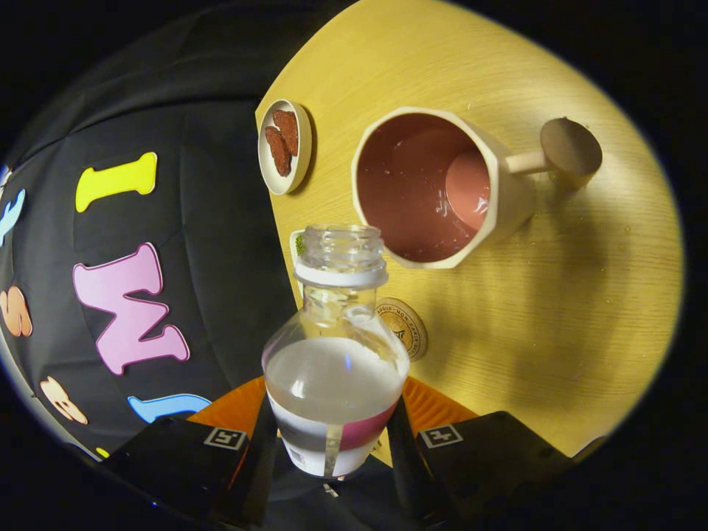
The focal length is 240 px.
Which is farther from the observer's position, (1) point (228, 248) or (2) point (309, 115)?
(1) point (228, 248)

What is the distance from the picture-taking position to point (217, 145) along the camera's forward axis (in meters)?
0.571

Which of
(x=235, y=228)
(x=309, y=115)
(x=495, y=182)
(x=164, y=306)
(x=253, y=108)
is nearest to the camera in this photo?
(x=495, y=182)

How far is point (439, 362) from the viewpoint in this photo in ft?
0.791

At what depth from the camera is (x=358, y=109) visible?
230 mm

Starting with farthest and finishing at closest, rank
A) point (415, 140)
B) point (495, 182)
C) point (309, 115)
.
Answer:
point (309, 115) → point (415, 140) → point (495, 182)

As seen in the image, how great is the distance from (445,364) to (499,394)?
0.255ft

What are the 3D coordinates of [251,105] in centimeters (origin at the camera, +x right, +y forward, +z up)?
(-35.7, 64.0, 68.6)

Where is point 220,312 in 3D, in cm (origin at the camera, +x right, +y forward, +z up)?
(-33.7, 53.7, -13.5)

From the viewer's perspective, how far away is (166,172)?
0.485 meters

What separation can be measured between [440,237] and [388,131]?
8.1 cm

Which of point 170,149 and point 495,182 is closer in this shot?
point 495,182

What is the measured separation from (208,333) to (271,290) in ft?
0.716

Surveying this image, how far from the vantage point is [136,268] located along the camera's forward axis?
0.428 metres

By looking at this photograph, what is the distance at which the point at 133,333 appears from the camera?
1.312 feet

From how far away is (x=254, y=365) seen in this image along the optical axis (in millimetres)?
559

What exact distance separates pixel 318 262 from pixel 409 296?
0.205 meters

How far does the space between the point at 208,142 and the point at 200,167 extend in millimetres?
112

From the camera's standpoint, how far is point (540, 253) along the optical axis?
0.138m

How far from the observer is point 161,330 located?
0.445m

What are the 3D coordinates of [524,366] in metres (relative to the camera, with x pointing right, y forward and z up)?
(0.156, 0.157, -0.099)

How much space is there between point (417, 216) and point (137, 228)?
674 mm

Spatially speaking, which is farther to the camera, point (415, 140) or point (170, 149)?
point (170, 149)
